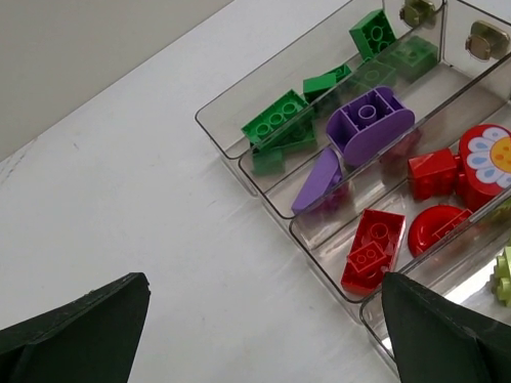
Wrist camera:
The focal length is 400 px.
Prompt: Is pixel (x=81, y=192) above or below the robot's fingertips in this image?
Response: Above

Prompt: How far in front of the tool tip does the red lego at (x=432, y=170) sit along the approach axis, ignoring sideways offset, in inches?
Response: 6 inches

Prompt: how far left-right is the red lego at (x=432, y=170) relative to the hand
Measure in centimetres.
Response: Right 12 centimetres

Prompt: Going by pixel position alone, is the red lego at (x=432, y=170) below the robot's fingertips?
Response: No

